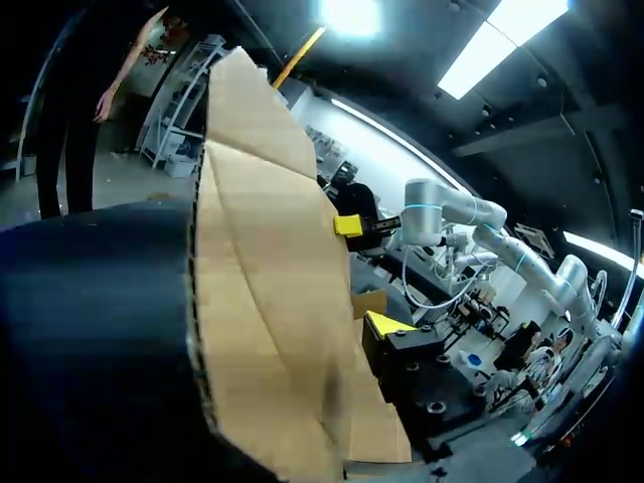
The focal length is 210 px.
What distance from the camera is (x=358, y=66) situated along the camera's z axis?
311.2cm

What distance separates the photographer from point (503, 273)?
14.346 feet

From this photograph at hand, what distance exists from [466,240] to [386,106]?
4045 mm

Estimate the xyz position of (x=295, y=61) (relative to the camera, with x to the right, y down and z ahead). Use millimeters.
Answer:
(-144, -883, 801)

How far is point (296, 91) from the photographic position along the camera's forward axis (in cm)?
401.8

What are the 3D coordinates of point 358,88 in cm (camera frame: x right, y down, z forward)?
(80.5, -343.0, 400.6)

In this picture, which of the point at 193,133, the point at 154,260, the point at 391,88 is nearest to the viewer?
the point at 154,260

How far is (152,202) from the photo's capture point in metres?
0.32

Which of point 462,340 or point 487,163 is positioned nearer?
point 462,340

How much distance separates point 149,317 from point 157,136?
3.03m

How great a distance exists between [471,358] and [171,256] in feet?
9.39

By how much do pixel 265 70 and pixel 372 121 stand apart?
13.258 feet

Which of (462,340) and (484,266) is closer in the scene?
(484,266)

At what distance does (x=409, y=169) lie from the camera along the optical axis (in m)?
4.55

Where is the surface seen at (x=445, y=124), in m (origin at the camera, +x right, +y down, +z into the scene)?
(2.539, -2.346, 3.470)

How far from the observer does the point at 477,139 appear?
2720 mm

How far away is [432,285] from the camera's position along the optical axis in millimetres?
1319

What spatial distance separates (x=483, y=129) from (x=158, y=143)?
4923 mm

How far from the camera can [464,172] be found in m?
4.07

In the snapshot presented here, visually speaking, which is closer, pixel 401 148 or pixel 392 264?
pixel 392 264

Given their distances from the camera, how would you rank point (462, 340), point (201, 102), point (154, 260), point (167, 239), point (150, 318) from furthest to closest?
point (462, 340)
point (201, 102)
point (167, 239)
point (154, 260)
point (150, 318)

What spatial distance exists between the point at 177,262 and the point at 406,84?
13.922ft

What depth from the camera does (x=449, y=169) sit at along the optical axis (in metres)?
4.12
